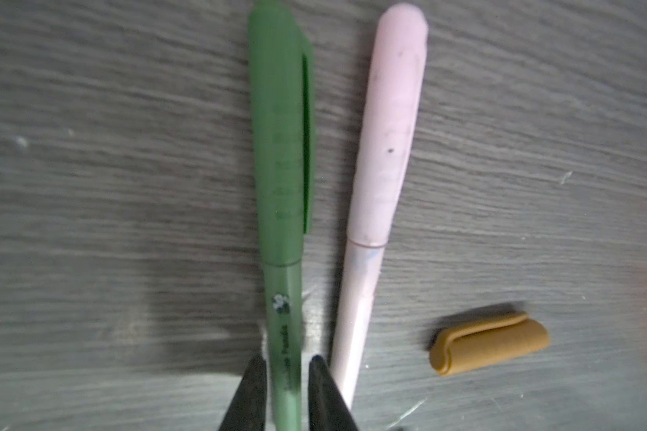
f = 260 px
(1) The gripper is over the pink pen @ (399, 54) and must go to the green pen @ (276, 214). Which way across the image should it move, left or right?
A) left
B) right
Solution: A
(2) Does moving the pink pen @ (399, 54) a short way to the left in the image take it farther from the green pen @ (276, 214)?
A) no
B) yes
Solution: A
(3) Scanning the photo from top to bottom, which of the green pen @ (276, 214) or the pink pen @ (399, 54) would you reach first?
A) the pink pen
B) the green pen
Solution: A
